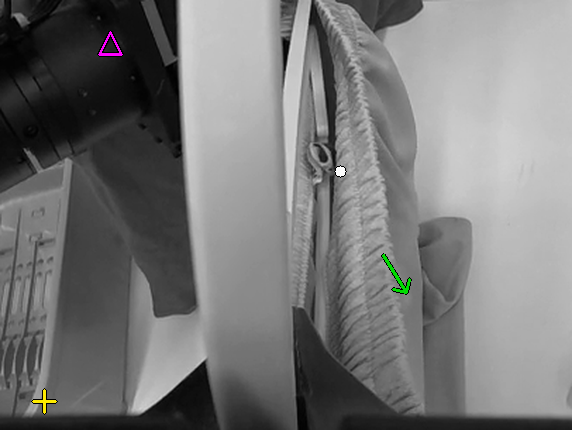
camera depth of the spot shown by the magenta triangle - 23.4 cm
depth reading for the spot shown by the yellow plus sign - 44.1 cm
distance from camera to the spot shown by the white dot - 21.8 cm
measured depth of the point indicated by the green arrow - 20.8 cm
